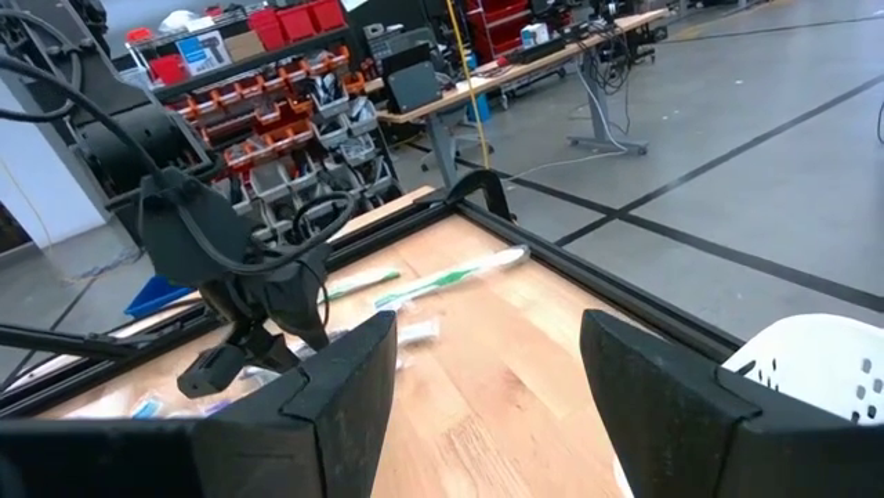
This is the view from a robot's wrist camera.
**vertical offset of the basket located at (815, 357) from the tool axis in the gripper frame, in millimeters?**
The up/down offset of the basket located at (815, 357) from the tool axis, in the end effector's frame, is 76 mm down.

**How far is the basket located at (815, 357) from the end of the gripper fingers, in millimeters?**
I estimate 221 mm.

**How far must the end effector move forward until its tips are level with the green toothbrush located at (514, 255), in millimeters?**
Close to 379 mm.

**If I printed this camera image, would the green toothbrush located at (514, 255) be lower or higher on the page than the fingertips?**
In the camera image, the green toothbrush located at (514, 255) appears higher than the fingertips.

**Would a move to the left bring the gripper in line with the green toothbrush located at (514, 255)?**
no

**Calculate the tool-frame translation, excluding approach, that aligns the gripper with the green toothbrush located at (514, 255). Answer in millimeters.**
It's 69 mm to the right and 127 mm down in the gripper's frame.

